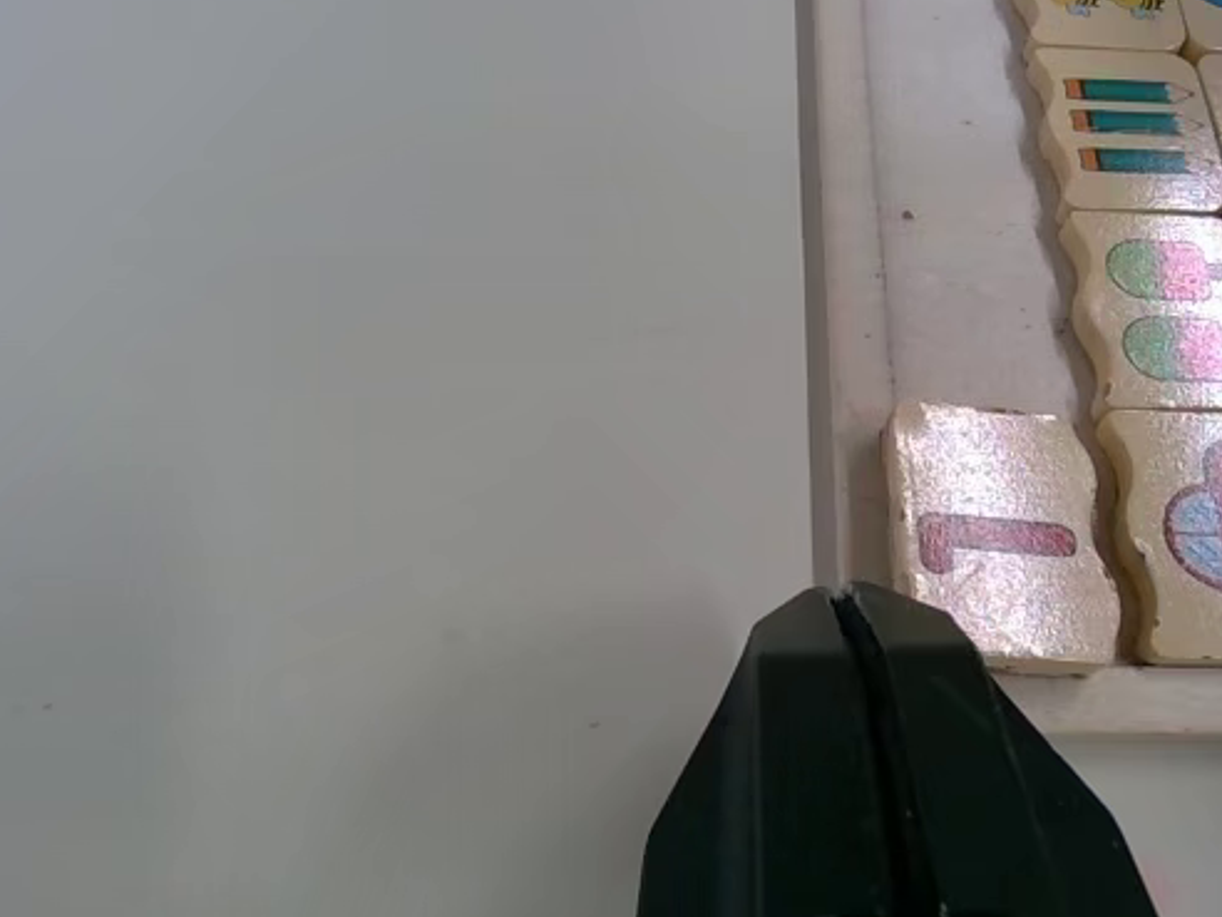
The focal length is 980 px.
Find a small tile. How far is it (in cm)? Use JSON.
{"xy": [992, 490], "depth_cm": 12.9}
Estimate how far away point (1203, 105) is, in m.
0.161
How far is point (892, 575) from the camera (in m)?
0.126
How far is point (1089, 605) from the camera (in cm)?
12.3
